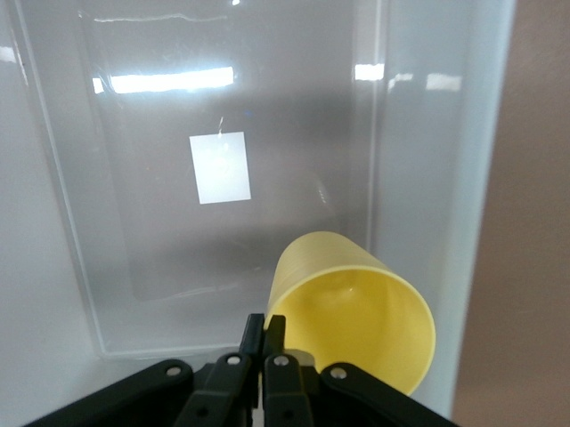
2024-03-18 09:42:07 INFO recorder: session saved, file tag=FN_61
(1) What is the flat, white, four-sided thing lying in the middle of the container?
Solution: A small white square
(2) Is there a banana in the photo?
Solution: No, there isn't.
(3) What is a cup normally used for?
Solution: A cup is normally used for holding drinks.
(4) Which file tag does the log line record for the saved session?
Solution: The file tag recorded is FN_61.
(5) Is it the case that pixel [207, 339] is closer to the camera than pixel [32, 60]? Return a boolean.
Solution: false
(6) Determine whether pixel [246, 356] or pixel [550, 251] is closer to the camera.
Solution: pixel [246, 356]
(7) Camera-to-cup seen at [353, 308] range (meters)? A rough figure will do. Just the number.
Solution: 0.22
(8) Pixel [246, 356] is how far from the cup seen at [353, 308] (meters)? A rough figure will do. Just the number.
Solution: 0.12
